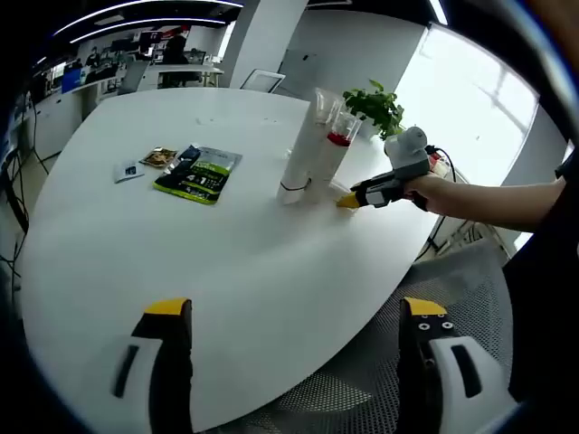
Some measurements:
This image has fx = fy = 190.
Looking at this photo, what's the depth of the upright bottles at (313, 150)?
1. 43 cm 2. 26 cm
2. 26 cm
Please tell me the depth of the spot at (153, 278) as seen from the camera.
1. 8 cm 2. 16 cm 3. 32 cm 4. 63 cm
2. 16 cm
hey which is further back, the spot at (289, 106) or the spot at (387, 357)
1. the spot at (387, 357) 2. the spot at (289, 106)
2. the spot at (289, 106)
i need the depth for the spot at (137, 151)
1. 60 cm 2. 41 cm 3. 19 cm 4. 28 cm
4. 28 cm
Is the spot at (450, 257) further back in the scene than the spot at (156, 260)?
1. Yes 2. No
1. Yes
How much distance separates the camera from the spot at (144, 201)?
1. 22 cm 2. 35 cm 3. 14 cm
1. 22 cm
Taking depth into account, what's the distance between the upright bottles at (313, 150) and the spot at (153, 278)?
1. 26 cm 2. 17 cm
1. 26 cm
